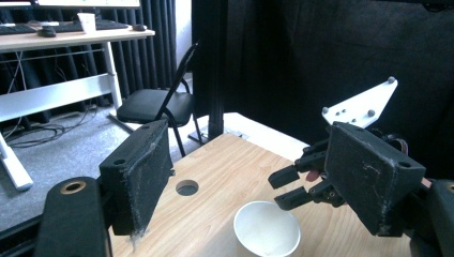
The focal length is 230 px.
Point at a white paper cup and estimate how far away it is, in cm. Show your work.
Location: (266, 225)
Endpoints: (235, 229), (299, 229)
Apparent size = 299 - 235 = 64 px
Physical size ~ 8.8 cm
Depth = focal length * physical size / apparent size = 230 * 8.8 / 64 = 31.6 cm
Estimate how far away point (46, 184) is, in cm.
128.7
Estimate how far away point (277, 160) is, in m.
0.616
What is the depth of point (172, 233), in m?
0.411
